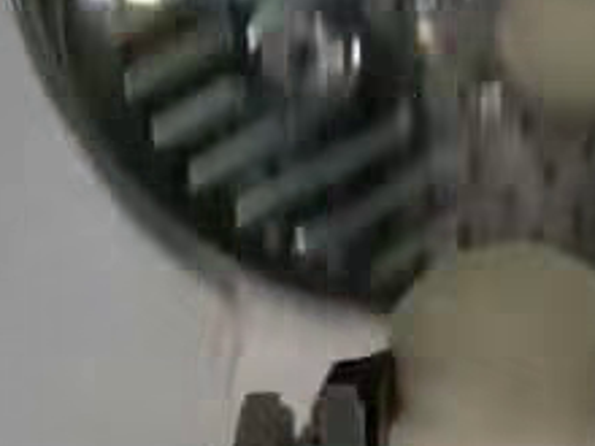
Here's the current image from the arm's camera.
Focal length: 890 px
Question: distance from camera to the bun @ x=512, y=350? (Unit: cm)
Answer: 21.1 centimetres

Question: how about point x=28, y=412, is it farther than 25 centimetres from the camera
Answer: yes

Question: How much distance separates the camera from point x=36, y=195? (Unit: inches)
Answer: 20.5 inches

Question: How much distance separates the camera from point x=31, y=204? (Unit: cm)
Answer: 52.1 centimetres

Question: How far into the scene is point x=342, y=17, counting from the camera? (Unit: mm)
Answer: 391 millimetres

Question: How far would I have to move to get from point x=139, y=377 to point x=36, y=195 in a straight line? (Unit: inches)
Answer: 4.5 inches

